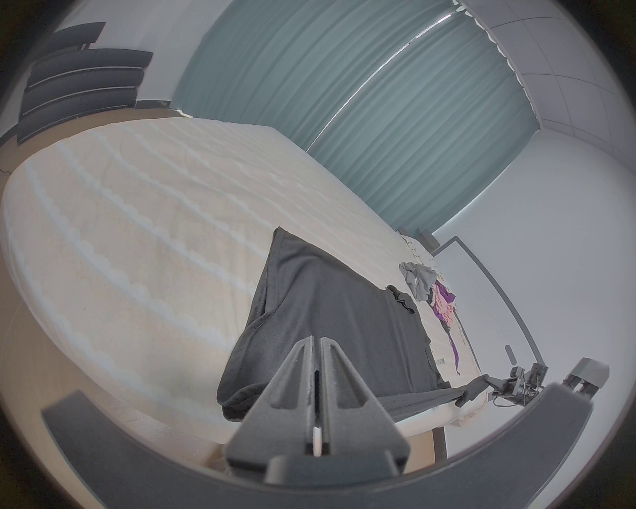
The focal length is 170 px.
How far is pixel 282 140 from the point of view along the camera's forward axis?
99.1 centimetres

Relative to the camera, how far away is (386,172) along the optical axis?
1.52 m

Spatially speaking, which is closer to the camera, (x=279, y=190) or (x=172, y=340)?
(x=172, y=340)

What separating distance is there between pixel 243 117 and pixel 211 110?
39.3cm

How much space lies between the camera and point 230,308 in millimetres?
187

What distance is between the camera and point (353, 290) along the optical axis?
1.257 ft

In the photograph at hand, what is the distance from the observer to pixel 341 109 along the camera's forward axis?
121.4cm

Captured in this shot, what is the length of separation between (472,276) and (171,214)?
1887mm

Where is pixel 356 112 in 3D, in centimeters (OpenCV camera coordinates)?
(34.2, -124.0, 121.3)

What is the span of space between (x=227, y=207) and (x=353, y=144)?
59.98 inches

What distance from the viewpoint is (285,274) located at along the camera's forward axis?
27.6 centimetres

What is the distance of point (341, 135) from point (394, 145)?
0.51m

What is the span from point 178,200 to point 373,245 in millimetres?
694

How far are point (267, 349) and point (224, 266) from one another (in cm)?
12.0

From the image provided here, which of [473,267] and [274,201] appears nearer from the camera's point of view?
[274,201]

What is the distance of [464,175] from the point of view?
4.605 feet

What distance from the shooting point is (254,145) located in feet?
1.96

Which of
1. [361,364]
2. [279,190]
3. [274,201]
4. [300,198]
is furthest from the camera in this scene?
[300,198]

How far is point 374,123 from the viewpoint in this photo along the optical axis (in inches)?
49.32

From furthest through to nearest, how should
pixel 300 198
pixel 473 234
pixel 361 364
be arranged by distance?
pixel 473 234
pixel 300 198
pixel 361 364

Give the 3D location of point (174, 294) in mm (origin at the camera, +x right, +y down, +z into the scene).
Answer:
(-153, 42, 149)

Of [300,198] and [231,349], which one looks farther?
[300,198]

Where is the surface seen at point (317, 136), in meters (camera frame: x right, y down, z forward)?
(0.002, -1.072, 1.365)
